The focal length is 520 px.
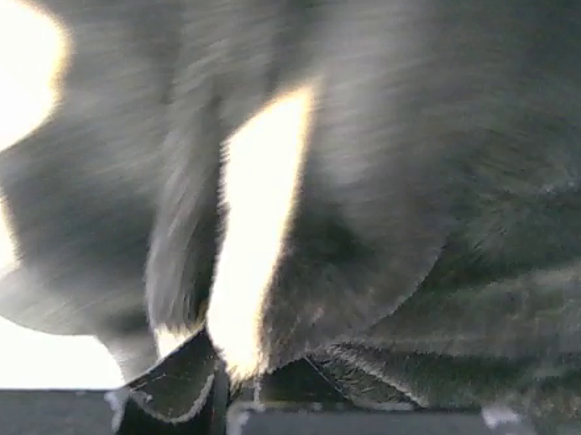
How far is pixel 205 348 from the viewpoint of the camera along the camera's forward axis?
9.7 cm

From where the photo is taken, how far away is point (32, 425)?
1.22 inches

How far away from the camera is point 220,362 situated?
0.091 metres

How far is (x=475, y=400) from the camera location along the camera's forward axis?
0.496 feet

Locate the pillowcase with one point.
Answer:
(404, 185)

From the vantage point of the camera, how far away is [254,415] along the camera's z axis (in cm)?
3.2

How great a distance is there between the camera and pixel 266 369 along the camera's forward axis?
0.287 ft

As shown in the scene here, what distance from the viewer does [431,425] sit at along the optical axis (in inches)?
1.26

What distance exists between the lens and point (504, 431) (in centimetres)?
3.2
